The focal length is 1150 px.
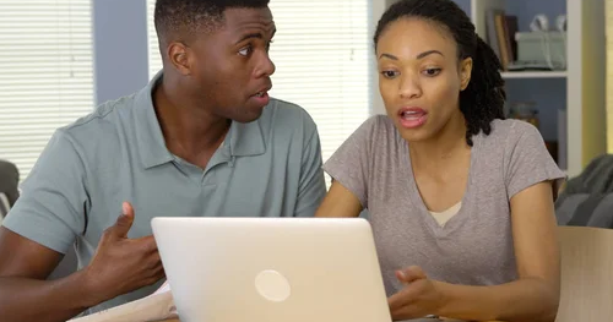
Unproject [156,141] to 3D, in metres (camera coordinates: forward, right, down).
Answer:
(2.27, -0.30, -0.04)

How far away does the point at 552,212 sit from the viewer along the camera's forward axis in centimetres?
205

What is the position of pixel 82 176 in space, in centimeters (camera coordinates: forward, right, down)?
(222, -43, 3)

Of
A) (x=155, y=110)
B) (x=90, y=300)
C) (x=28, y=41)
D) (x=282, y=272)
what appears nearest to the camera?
(x=282, y=272)

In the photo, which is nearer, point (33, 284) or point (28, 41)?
point (33, 284)

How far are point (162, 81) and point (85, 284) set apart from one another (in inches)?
24.4

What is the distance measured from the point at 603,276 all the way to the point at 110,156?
98 centimetres

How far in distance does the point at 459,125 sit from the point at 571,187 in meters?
1.52

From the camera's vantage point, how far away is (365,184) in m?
2.28

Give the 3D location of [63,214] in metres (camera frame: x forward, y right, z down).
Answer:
(2.19, -0.46, 0.10)

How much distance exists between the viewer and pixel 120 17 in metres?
5.47

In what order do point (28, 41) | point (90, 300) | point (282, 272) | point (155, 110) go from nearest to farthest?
point (282, 272) < point (90, 300) < point (155, 110) < point (28, 41)

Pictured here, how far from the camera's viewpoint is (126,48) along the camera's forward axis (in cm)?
548

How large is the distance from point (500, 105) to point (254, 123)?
0.51m

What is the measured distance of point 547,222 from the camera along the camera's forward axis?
202cm

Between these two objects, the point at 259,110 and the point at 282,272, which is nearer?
the point at 282,272

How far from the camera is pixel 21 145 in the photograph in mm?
5484

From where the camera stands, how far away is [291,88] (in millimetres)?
5791

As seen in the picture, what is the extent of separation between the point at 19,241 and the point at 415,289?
82cm

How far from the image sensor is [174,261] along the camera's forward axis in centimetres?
169

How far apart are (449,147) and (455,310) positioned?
1.64ft

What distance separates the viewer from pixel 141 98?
7.69 feet

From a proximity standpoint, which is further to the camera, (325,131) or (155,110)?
(325,131)
